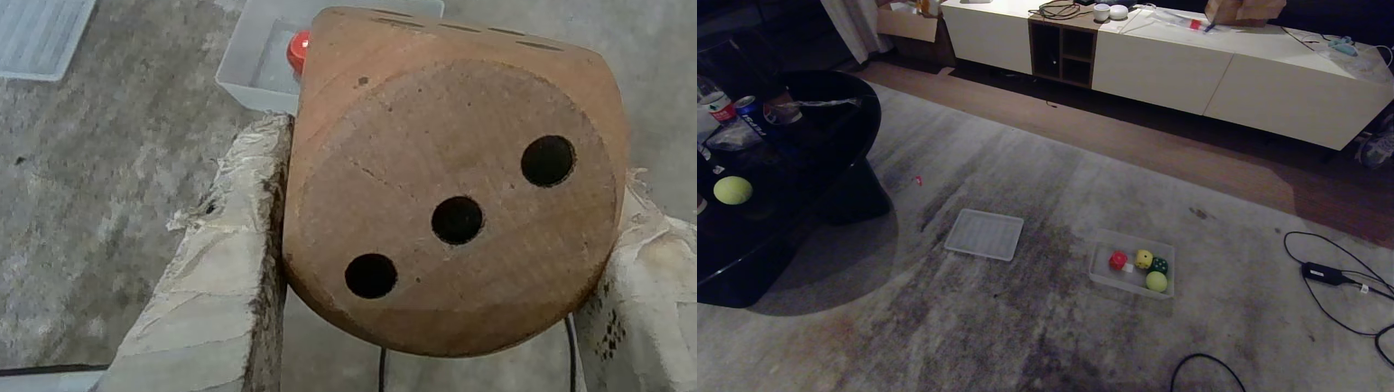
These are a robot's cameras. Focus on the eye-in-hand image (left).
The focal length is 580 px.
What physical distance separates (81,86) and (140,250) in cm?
28.2

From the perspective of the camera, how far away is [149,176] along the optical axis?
791 mm

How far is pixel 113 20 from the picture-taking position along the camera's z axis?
0.898 m

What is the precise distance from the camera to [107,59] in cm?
87.2

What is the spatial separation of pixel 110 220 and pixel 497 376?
52.1 centimetres

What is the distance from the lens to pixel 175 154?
2.617ft

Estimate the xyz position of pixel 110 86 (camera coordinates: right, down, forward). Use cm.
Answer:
(-34.7, -15.9, 85.4)

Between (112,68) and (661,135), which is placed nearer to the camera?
(661,135)

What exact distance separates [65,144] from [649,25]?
82.2 centimetres

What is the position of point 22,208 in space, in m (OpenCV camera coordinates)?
(-0.440, 0.016, 0.804)

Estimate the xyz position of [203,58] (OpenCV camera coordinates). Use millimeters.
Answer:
(-210, -200, 847)

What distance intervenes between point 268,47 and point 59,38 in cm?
33.4

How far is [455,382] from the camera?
0.639 meters

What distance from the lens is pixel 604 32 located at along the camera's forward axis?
76.4 cm

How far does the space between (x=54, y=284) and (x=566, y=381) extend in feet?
2.063

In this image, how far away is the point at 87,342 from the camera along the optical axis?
0.725m

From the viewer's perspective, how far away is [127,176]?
79.6 cm

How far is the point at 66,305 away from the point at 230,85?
0.349 meters

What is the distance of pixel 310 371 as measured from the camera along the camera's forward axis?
2.202 feet
